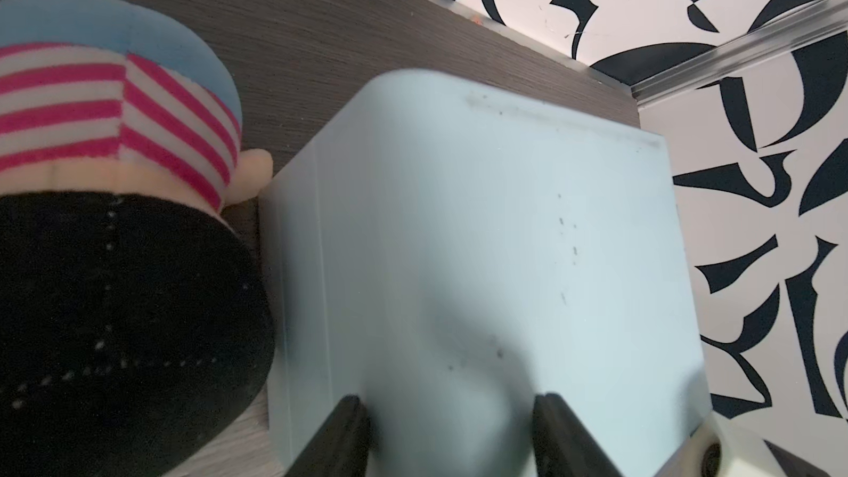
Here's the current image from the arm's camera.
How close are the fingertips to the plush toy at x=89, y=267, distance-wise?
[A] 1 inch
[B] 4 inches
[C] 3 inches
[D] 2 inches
[B] 4 inches
